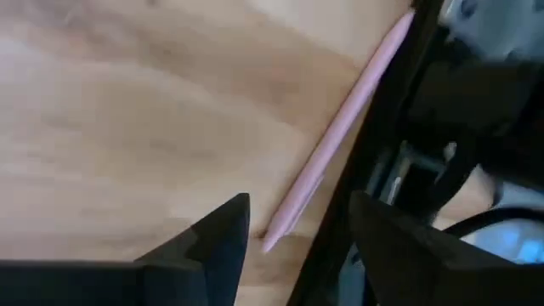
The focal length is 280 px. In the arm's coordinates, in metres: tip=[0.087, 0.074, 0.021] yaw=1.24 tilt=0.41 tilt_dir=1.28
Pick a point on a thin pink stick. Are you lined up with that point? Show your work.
Thin pink stick: at (340, 127)
Spot straight below the gripper: (267, 171)
Offset right in the picture ≈ 0.039 m
Offset up in the picture ≈ 0.020 m
Picture right, in the arm's axes = (cos(yaw), sin(yaw)) = (cos(1.24), sin(1.24)) = (0.325, 0.946)
Picture up, in the arm's axes = (-sin(yaw), cos(yaw)) = (-0.946, 0.325)
Move = offset right * picture right + offset up * picture up = 0.039 * (0.325, 0.946) + 0.020 * (-0.946, 0.325) = (-0.006, 0.043) m
Goal = tip + move = (0.087, 0.074) + (-0.006, 0.043) = (0.081, 0.117) m
Length of the move = sqrt((-0.006)^2 + 0.043^2) = 0.043 m
Lined up (within 0.02 m)? 0.043 >= 0.02, so no
